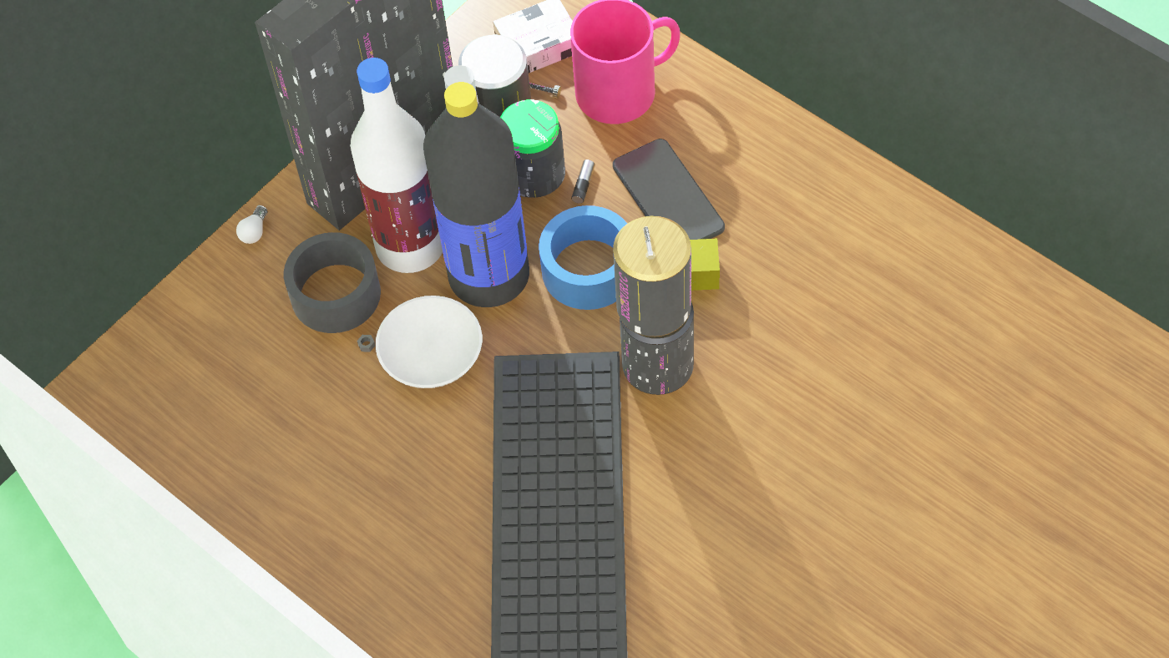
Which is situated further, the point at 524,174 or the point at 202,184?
the point at 202,184

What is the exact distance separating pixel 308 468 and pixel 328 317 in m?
0.16

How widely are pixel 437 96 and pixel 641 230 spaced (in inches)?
14.81

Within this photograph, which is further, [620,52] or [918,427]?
[620,52]

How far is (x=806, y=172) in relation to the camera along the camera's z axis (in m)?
2.23

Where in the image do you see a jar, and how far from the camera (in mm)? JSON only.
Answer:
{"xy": [536, 147], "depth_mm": 2148}

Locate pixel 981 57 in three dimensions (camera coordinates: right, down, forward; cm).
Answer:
(45.2, -31.0, 231.4)

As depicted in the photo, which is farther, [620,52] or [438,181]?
[620,52]

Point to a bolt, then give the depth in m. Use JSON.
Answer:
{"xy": [554, 91], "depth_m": 2.287}

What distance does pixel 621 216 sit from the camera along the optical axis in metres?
2.21

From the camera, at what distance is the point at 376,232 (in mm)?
2139

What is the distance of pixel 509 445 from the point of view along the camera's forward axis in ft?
6.73

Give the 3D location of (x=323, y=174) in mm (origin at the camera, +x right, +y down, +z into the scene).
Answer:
(-273, -162, 2127)

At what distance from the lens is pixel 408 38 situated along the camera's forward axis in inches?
82.32

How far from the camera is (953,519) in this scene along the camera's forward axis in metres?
2.00

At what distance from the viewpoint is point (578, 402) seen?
6.803ft

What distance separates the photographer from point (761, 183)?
7.296 ft

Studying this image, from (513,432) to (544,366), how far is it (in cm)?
8.3

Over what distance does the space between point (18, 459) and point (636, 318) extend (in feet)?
2.23
